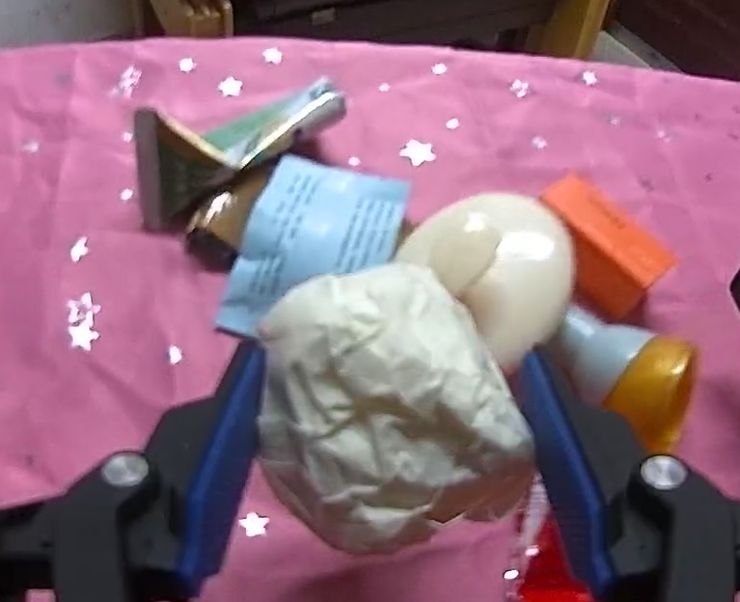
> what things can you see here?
there's a crumpled white paper ball, a light blue printed paper, a shiny cream rounded object, a small orange box, a couple of tubes, a pale bottle-like item with a gold end, and something red near the bottom.
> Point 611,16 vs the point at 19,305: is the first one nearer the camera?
no
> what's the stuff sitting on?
a pink cloth-like cover with shiny silver stars
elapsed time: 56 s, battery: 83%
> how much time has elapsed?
56 seconds have elapsed.
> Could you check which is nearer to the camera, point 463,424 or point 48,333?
point 463,424
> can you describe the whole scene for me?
a gripper with blue-lined fingers is holding a wad of crumpled white paper over a pink surface dotted with silvery stars. behind it is a loose pile of small items, including tubes, a blue printed paper, a glossy cream object and an orange box. some wooden furniture shows at the top edge.
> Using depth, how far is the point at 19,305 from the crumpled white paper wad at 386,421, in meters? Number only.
0.157
